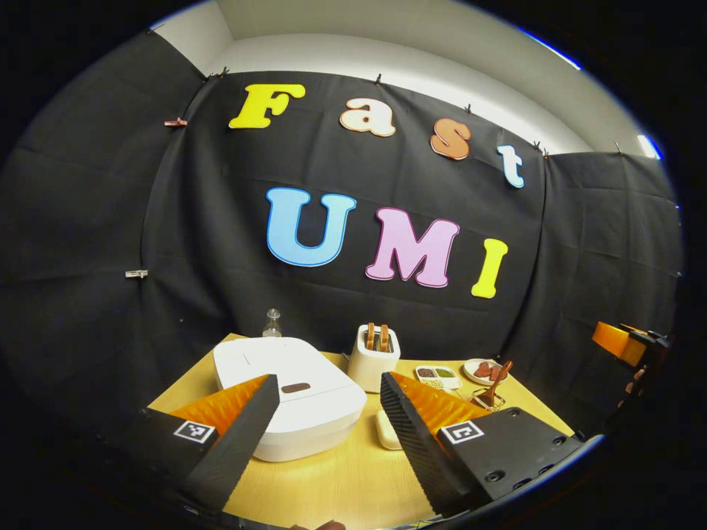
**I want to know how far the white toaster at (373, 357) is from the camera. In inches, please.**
22.6 inches.

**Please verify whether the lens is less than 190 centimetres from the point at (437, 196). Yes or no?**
Yes.

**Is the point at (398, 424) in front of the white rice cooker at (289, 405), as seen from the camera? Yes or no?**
Yes.

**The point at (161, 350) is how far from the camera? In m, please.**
0.684 metres.

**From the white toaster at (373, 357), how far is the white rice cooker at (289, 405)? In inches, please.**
12.9 inches.

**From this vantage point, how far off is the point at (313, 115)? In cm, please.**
77.0 centimetres.

